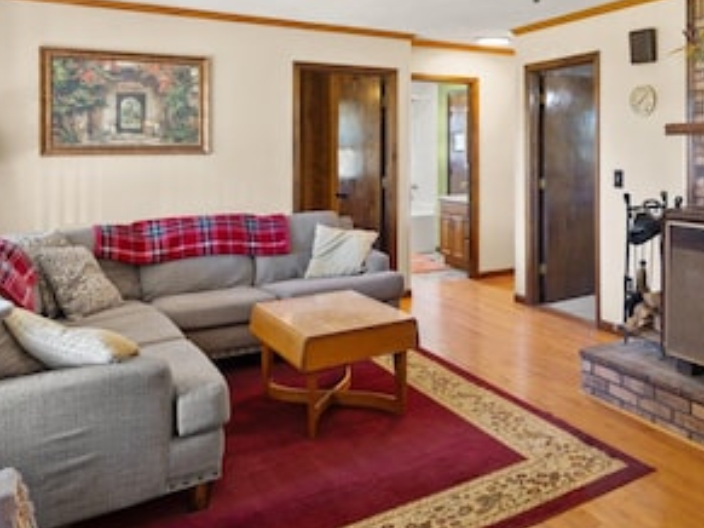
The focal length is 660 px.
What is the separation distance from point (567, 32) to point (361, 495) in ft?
12.4

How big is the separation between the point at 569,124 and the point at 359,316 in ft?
10.3

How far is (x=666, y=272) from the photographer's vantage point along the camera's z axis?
3.10 metres

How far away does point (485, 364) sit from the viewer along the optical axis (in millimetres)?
4166

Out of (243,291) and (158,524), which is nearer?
(158,524)

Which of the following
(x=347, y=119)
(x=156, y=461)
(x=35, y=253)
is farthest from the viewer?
(x=347, y=119)

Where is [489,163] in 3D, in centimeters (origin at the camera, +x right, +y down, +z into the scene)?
(147, -106, 678)

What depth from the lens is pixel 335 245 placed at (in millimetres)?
5009

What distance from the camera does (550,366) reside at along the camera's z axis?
13.2ft

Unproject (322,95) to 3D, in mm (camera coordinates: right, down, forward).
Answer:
(-225, -1564, 6205)

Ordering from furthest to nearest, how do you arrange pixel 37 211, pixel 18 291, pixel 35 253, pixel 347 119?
1. pixel 347 119
2. pixel 37 211
3. pixel 35 253
4. pixel 18 291

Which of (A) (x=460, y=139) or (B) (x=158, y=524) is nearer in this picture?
(B) (x=158, y=524)

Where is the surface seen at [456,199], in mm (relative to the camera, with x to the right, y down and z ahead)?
(1231, -750, 7575)

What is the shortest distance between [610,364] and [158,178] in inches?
143

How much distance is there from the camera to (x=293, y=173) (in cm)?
576

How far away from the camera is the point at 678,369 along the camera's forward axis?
3.12m

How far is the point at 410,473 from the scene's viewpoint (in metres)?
2.89

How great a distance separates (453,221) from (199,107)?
3231mm

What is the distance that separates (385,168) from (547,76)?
1789mm

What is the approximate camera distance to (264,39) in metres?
5.51

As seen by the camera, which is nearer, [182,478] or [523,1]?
[182,478]

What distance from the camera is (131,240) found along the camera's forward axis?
4.78 m

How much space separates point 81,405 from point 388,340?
131 centimetres
